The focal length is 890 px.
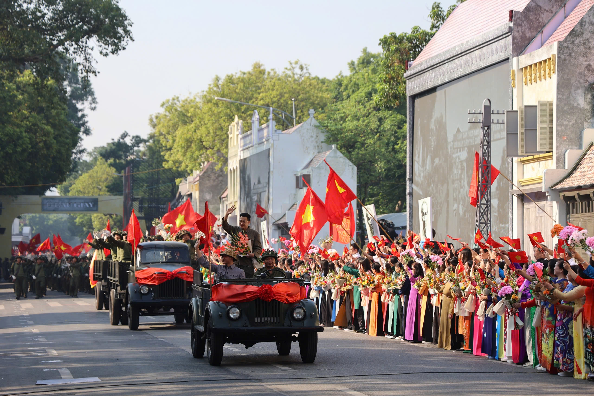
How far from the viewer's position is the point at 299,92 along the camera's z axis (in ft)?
223

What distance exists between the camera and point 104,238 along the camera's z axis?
28.1 m

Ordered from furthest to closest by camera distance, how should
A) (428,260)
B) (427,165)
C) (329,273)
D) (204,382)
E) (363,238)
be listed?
(363,238) > (427,165) > (329,273) > (428,260) > (204,382)

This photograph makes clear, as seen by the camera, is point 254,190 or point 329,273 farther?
point 254,190

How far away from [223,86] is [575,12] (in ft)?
148

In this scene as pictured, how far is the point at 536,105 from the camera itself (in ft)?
81.6

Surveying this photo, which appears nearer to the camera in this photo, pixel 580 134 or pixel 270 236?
pixel 580 134

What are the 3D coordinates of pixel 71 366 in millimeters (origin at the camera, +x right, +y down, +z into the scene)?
(-3346, 2510, 13281)

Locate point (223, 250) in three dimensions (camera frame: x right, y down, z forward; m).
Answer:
(-1.12, 0.81, 13.64)

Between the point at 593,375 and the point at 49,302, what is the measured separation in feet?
93.3

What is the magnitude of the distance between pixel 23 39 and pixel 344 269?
19.6m

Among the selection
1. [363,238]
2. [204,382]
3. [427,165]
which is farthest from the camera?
[363,238]

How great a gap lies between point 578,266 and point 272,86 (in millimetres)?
56493

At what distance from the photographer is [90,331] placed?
66.8ft

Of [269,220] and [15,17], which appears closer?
[15,17]

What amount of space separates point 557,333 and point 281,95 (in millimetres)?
56822

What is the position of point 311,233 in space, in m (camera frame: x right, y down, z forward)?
(0.39, 0.97, 24.62)

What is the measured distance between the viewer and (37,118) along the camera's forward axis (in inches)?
2308

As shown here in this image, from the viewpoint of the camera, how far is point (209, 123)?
231ft

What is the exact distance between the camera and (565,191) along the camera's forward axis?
76.0 ft

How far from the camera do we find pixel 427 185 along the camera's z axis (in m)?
32.9

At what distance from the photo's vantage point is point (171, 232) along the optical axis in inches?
1309

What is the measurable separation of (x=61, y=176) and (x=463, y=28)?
38.8m
